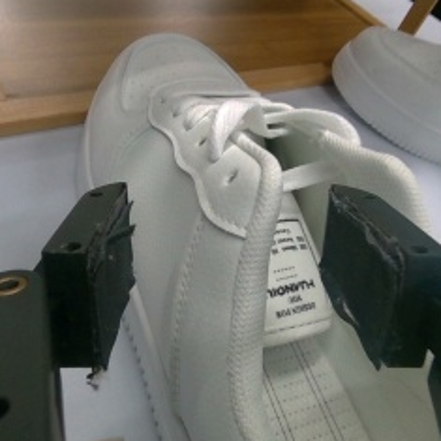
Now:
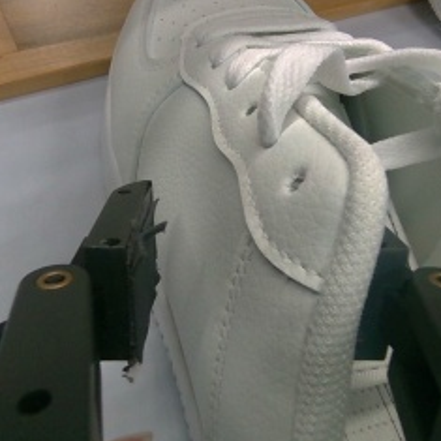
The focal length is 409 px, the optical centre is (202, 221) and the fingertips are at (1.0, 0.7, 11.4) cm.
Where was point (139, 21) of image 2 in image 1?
[115, 83]
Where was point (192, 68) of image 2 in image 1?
[158, 117]
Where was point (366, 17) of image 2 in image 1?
[290, 93]
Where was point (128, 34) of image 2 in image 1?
[105, 92]
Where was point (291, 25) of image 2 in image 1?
[230, 91]
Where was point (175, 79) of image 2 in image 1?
[145, 124]
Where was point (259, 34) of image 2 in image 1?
[207, 96]
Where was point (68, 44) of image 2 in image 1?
[49, 97]
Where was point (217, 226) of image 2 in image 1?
[180, 221]
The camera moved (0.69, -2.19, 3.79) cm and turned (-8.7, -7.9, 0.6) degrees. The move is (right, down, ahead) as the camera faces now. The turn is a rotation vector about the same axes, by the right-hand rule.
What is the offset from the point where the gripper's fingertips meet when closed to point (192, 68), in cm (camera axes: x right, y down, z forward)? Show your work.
Same point in image 1: (158, 117)
Lens distortion: small
Corrected for the turn = (158, 117) rotated by (8.7, 7.9, -0.6) degrees = (212, 49)
Parallax in x = 212 - 192 = 20 px
Pixels from centre = 212 - 202 = 10 px
Depth = (focal length * move right - pixels from centre * move ahead) / parallax = (409 * 0.69 - 10 * 3.79) / 20 = (282.21 - 37.9) / 20 = 244.31 / 20 = 12.2 cm
Right of the camera = (x - centre x) * depth / focal length = (192 - 202) * 12.2 / 409 = -0.3 cm
Down from the camera = (y - centre y) * depth / focal length = (68 - 221) * 12.2 / 409 = -4.6 cm
From the fingertips = (right, down, depth) - fingertips = (-0.3, -4.6, 12.2) - (1.0, 0.7, 11.4) = (-1.3, -5.3, 0.8) cm
Between the fingers? no
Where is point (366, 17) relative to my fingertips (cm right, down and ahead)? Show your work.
Same point in image 1: (290, 93)
Lens distortion: small, but there's too little parallax to triangulate reliably
Depth by eye ≈ 27.2 cm
Right of the camera ≈ 11.0 cm
Down from the camera ≈ -13.7 cm
From the fingertips = (right, down, depth) - fingertips = (11.0, -13.7, 27.2) - (1.0, 0.7, 11.4) = (10.0, -14.4, 15.8) cm
Between the fingers? no
